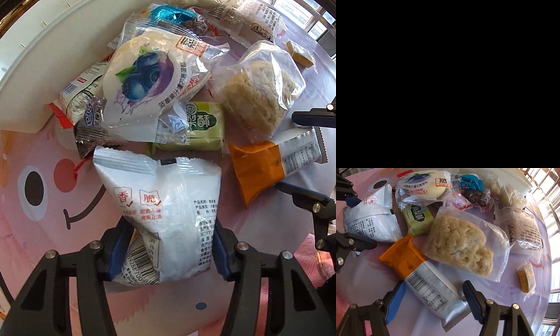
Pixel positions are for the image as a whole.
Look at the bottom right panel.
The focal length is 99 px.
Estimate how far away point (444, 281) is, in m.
0.10
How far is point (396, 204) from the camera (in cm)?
15.5
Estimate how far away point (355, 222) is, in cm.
8.9
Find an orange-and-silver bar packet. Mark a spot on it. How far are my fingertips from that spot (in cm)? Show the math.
Where the fingertips would meet: at (434, 283), depth ≈ 12.9 cm
Orange-and-silver bar packet: at (424, 280), depth ≈ 10.4 cm
Forward = object depth - fingertip depth = 10.4 - 12.9 = -2.5 cm
Right of the fingertips ≈ -1.2 cm
Down from the fingertips ≈ -1.0 cm
Total distance = sqrt(forward^2 + right^2 + down^2) = sqrt((-2.5)^2 + (-1.2)^2 + (-1.0)^2) = 2.9 cm
